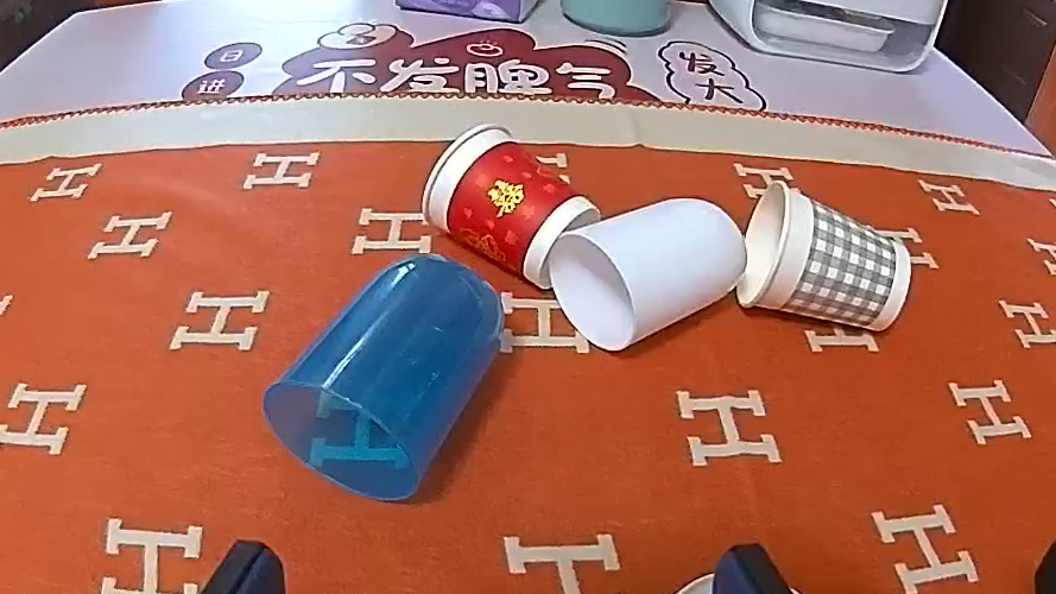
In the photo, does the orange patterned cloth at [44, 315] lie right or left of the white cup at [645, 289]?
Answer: left
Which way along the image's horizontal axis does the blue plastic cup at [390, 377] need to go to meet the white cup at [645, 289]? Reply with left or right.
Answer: right
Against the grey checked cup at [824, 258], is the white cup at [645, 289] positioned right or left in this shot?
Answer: left
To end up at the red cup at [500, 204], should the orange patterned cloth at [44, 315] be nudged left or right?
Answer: right
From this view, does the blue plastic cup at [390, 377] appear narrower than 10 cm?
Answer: yes
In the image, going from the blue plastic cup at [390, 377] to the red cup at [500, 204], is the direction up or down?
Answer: up
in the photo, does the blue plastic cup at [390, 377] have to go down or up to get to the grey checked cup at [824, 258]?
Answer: up
